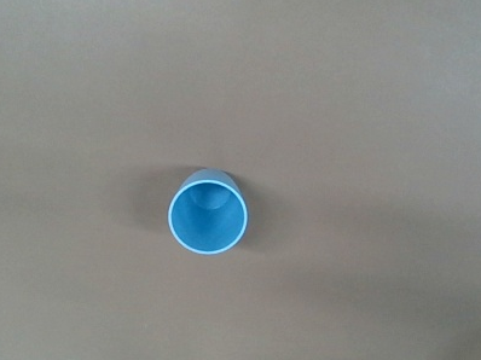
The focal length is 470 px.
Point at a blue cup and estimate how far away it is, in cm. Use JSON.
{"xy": [208, 208], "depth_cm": 56.6}
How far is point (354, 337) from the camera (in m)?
0.620
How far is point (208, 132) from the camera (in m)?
0.548
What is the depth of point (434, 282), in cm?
59.0
